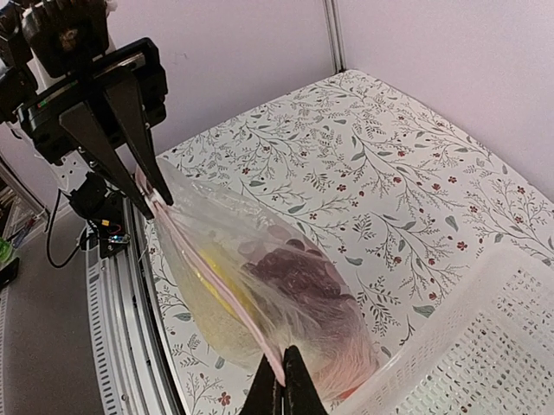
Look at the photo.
The distance from the camera to the surface at (x=470, y=181) is 46.7 centimeters.
From the lens, the surface at (x=223, y=79) is about 74.1 centimeters away.
From where the picture was taken, the surface at (x=479, y=191) is about 44.7 centimeters away.
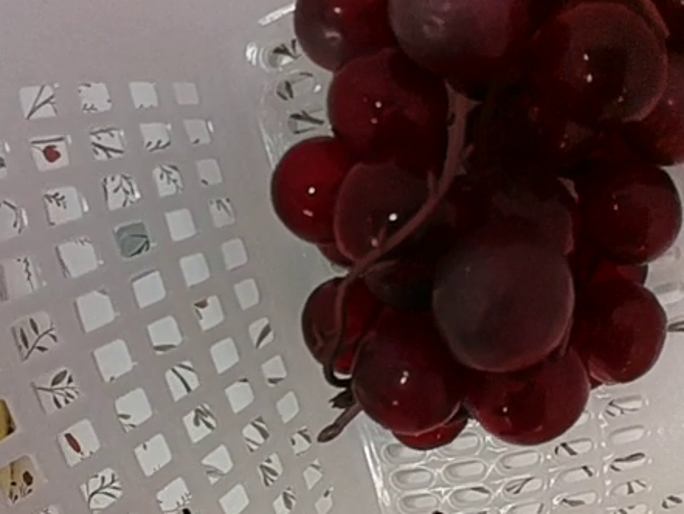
The distance from the camera to the surface at (x=297, y=480) is 13.1 centimeters.
From the lens, the surface at (x=563, y=379) is about 7.8 centimeters away.
From where the picture was taken, the surface at (x=332, y=435) is about 14.2 centimeters away.
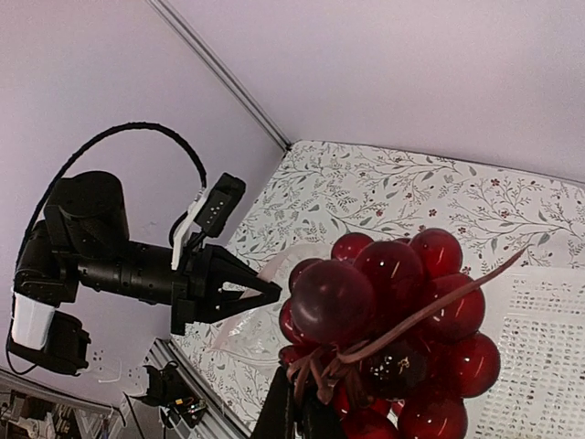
The distance from the camera to the surface at (x=160, y=90) is 69.5 centimeters.
From the lens, the surface at (x=245, y=178) is about 94.0 centimeters away.
From where the picture was taken, the surface at (x=160, y=399) is about 57.1 centimeters away.
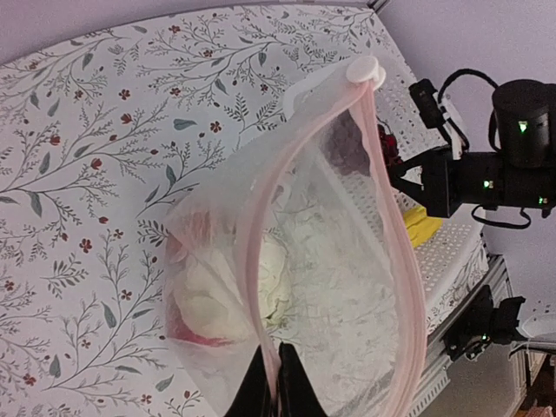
The distance from the camera to the surface at (x=286, y=33) is 48.3 centimeters.
From the lens, the surface at (x=446, y=269) is about 40.4 centimeters away.
From where the picture was taken, the surface at (x=440, y=254) is about 43.2 centimeters away.
